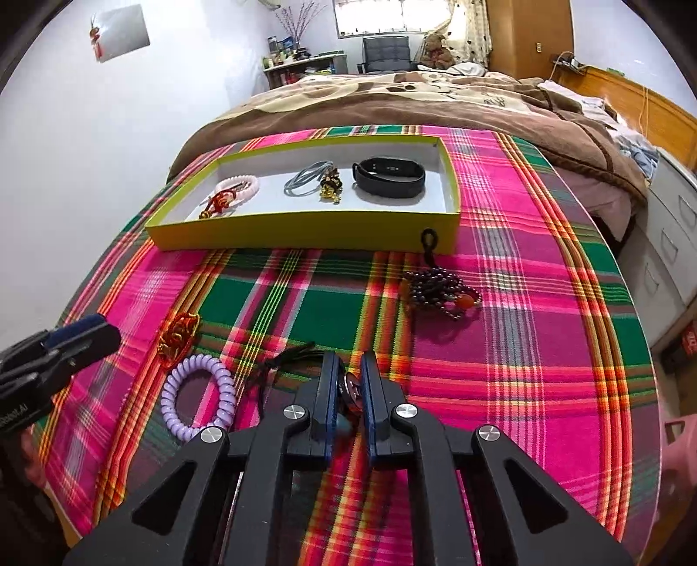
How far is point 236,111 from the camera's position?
785mm

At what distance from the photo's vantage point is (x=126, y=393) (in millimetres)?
129

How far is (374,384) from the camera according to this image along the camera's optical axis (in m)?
0.092

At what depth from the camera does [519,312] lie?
132 millimetres

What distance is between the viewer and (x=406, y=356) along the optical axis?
128 mm

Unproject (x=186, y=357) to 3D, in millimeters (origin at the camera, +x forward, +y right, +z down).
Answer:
(143, -100, 41)

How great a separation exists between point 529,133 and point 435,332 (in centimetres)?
72.3

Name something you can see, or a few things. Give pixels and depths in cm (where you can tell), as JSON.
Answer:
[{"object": "pink bead bracelet", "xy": [239, 185]}, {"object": "yellow tray", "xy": [304, 232], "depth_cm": 17.5}, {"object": "black band", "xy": [389, 176]}, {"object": "small round metal pendant", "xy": [350, 387], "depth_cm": 11.7}]

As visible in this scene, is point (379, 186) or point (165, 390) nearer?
point (165, 390)

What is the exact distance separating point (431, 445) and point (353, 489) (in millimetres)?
55

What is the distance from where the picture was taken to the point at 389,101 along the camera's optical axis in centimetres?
68.6

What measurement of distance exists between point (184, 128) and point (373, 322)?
1.927 metres

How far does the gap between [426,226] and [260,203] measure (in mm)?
168

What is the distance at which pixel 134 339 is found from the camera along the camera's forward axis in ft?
0.522

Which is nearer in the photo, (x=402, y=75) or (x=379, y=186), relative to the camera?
(x=379, y=186)

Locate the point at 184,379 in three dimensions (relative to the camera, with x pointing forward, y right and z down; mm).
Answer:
(133, -97, 52)

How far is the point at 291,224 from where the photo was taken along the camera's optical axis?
0.170m

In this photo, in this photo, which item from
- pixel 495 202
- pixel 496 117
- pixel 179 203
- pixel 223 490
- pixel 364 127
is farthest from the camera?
pixel 496 117
